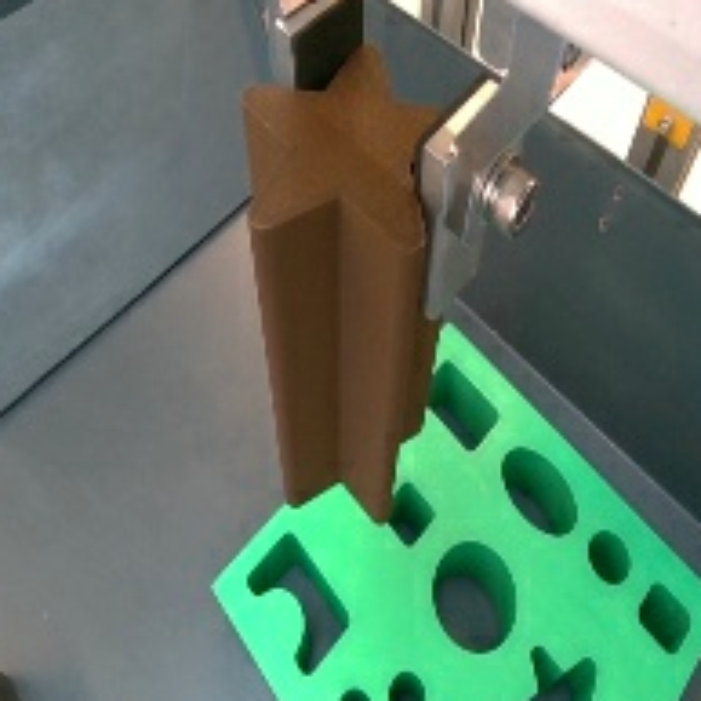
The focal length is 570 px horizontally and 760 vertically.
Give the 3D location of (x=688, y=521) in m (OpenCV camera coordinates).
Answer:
(0.255, 0.097, 0.428)

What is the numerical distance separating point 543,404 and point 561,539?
0.122 m

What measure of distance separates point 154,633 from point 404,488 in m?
0.192

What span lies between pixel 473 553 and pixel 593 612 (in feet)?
0.253

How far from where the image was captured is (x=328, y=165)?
119mm

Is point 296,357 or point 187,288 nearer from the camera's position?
point 296,357

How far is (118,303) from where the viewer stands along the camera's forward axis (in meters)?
0.514

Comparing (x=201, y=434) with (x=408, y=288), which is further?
(x=201, y=434)

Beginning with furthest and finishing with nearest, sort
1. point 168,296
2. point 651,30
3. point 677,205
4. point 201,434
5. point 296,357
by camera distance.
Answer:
point 168,296
point 201,434
point 677,205
point 296,357
point 651,30

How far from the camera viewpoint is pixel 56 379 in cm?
48.4

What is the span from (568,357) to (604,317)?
0.046 m

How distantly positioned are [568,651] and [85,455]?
1.214ft

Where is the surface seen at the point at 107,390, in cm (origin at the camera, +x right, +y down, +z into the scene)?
(-20.7, 2.6, 47.9)

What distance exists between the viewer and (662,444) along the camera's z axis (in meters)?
0.425

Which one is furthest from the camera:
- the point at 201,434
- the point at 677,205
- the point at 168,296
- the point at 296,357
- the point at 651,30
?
the point at 168,296

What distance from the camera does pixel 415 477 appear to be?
39.3 cm

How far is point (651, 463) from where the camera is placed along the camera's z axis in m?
0.438

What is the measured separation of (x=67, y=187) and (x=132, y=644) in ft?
0.966

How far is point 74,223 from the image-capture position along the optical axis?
0.494 m

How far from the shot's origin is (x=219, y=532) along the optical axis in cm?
42.7

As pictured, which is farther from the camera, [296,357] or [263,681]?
[263,681]

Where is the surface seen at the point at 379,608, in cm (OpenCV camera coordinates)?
(1.8, 12.1, 35.5)

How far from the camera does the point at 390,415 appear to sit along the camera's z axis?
0.143m
